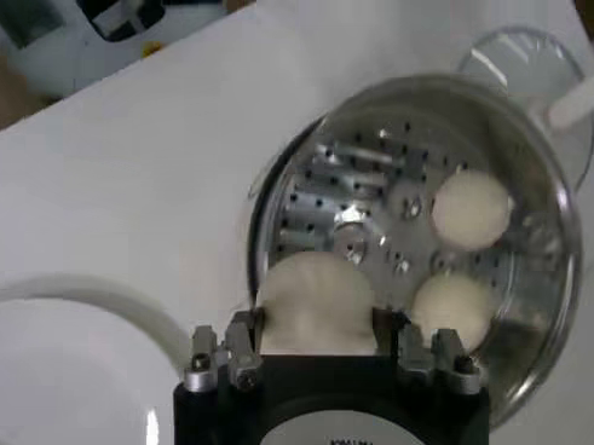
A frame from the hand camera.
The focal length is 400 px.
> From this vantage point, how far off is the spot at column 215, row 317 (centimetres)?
Roughly 47.9 centimetres
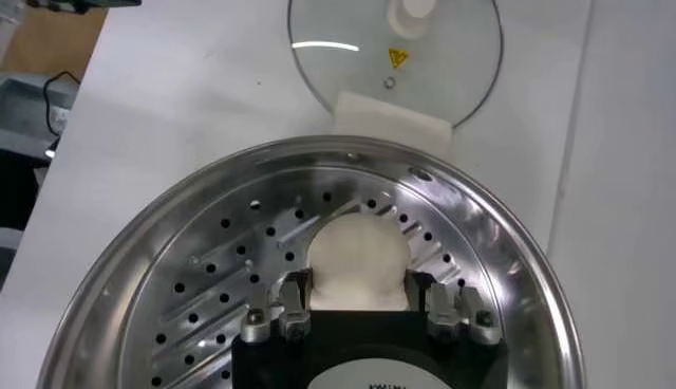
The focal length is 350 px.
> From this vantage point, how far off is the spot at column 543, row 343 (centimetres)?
Roughly 22.1 centimetres
